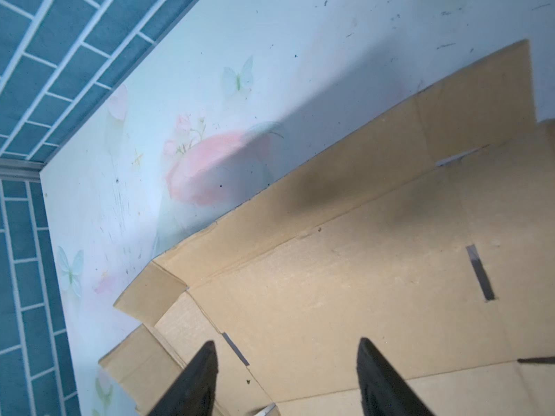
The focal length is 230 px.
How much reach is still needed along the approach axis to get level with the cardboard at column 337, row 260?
About 6.8 centimetres.

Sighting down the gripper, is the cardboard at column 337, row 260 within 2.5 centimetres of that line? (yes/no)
No.

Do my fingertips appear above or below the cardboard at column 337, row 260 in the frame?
Below.

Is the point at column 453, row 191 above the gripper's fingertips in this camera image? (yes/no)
Yes.

